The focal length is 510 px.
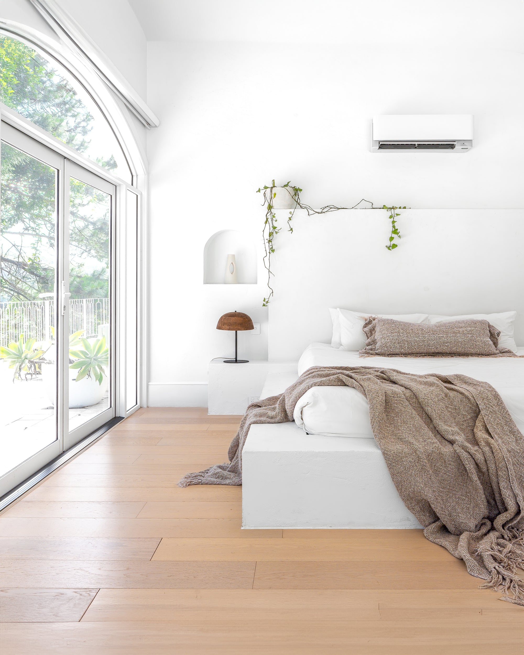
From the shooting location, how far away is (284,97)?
4.36m

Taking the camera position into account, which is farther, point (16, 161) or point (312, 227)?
point (312, 227)

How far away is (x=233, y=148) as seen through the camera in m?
4.39

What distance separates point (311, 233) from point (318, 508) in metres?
2.61

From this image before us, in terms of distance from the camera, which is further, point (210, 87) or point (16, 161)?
point (210, 87)

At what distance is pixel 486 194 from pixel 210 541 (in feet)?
12.2

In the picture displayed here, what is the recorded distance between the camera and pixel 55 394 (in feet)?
10.1

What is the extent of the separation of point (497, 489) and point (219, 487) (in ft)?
4.28

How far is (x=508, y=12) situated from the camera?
377cm

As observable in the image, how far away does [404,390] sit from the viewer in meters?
2.31

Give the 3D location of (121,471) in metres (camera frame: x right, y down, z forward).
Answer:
(-0.78, 0.80, 2.85)

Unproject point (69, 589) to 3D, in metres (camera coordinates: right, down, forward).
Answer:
(-0.63, 0.86, 1.69)

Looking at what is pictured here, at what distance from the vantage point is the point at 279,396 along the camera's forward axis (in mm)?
2910

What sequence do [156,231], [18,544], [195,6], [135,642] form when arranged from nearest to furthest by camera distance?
[135,642] < [18,544] < [195,6] < [156,231]

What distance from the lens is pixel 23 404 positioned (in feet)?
8.94

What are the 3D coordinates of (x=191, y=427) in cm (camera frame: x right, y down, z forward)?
(-52, 74, 378)

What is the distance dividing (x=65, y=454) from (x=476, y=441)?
2.32 m

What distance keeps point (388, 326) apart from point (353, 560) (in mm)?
2015

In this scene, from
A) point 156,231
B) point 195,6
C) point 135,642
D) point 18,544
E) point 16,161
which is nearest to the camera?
point 135,642

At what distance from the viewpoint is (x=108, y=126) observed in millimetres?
3865

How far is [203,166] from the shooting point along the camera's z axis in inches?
173

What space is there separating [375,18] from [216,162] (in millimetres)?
1644

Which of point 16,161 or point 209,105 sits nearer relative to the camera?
point 16,161
